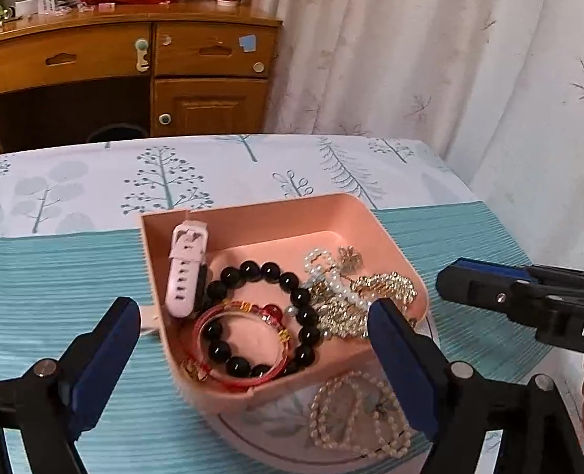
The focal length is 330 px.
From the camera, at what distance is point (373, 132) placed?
0.656 meters

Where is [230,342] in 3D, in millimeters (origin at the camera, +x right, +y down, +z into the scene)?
(-39, 70, 204)

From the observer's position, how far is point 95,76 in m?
0.648

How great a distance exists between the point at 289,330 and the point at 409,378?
0.142 m

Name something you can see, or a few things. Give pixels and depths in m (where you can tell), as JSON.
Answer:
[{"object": "red bangle", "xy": [239, 342]}, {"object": "table", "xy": [51, 195], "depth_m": 0.247}, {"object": "pink tray", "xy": [283, 217], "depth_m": 0.261}, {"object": "wooden desk", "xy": [83, 68], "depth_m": 0.617}, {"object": "pale patterned curtain", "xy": [463, 16], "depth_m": 0.375}]

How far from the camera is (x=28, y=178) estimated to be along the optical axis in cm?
25.2

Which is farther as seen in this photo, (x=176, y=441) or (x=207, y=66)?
(x=207, y=66)

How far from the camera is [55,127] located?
93.6cm

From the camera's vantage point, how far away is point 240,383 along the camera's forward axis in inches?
6.60

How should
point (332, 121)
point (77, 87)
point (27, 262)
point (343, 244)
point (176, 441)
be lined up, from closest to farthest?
point (176, 441), point (27, 262), point (343, 244), point (332, 121), point (77, 87)

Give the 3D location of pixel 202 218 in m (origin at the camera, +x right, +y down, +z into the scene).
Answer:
(-0.062, -0.013, 0.222)

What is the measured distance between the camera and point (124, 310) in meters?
0.096

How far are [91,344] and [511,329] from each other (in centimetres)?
35.4

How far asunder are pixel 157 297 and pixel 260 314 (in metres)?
0.070

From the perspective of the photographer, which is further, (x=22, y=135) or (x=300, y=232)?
(x=22, y=135)

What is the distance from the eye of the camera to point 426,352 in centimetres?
8.5

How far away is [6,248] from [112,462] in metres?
0.196

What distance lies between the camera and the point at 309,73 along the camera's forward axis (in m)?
0.730
